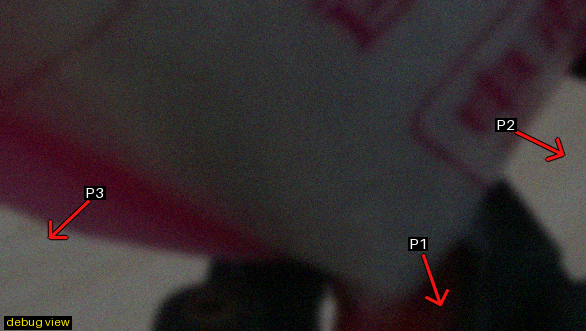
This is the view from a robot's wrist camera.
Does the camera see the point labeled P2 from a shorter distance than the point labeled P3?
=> no
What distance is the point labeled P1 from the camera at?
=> 3.3 inches
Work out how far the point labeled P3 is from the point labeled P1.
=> 5.7 inches
